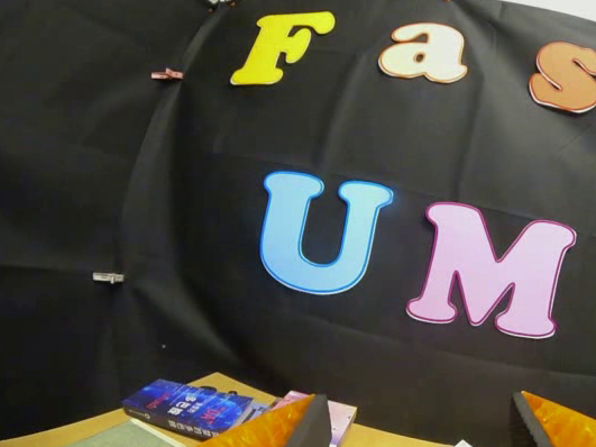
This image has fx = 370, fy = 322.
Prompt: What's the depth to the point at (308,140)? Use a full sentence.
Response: The distance between the lens and the point at (308,140) is 1.007 meters.

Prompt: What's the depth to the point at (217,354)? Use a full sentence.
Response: The distance between the lens and the point at (217,354) is 1.081 meters.

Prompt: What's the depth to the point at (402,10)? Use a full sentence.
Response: The distance between the lens and the point at (402,10) is 0.972 meters.

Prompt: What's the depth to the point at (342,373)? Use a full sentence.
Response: The distance between the lens and the point at (342,373) is 0.866 meters.

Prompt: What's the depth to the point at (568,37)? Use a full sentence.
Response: The distance between the lens and the point at (568,37) is 0.735 meters.

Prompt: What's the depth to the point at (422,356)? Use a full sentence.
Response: The distance between the lens and the point at (422,356) is 0.783 meters.

